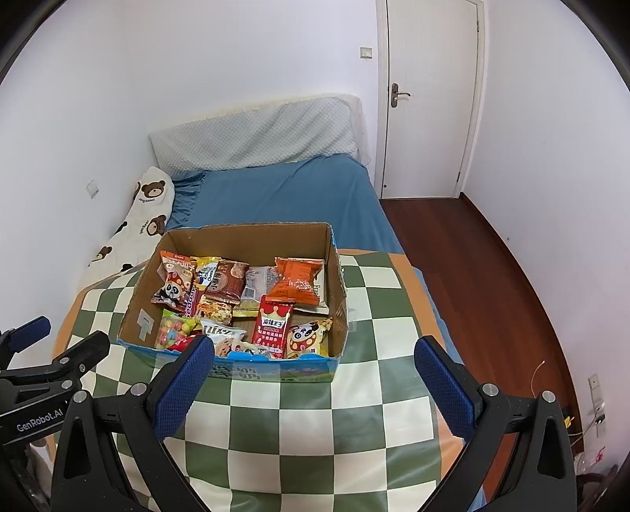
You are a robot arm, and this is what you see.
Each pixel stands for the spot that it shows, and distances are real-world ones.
distance the spot at x=158, y=185 to the spot at x=420, y=224 = 193 cm
farther from lens, the spot at x=405, y=89 or the spot at x=420, y=224 = the spot at x=420, y=224
larger camera distance the spot at x=108, y=285 or the spot at x=253, y=200 = the spot at x=253, y=200
real distance the spot at x=458, y=279 to the spot at x=108, y=285 = 176 cm
sensor-to-spot at x=306, y=318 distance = 42 cm
distance camera to the spot at x=158, y=185 = 127 cm
sensor-to-spot at x=458, y=279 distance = 141 cm
